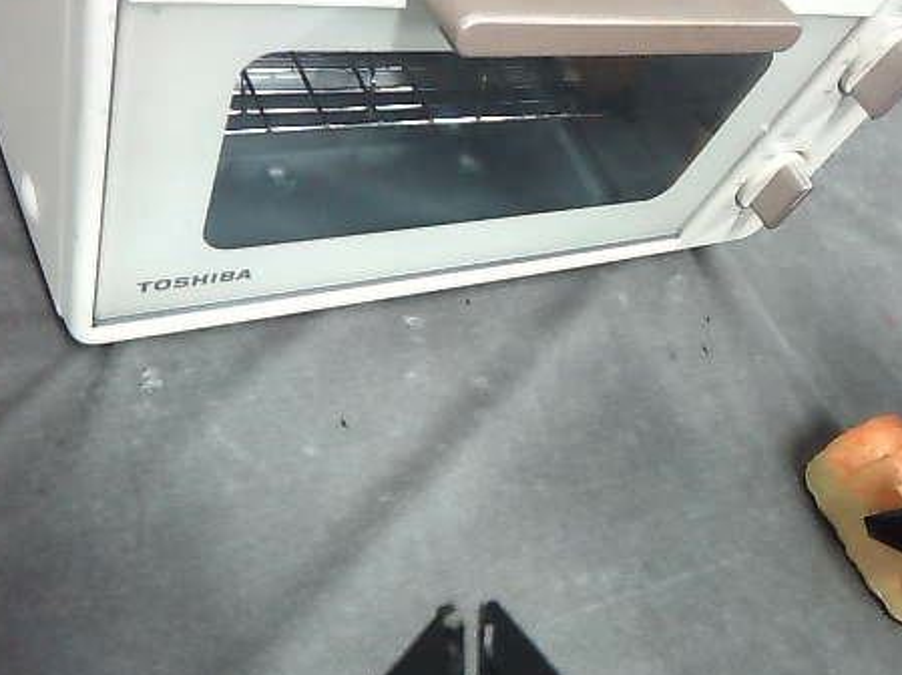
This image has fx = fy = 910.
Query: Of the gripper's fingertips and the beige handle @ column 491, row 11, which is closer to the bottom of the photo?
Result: The gripper's fingertips.
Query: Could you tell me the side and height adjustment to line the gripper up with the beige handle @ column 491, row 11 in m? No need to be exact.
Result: Right: 0.00 m / up: 0.09 m.
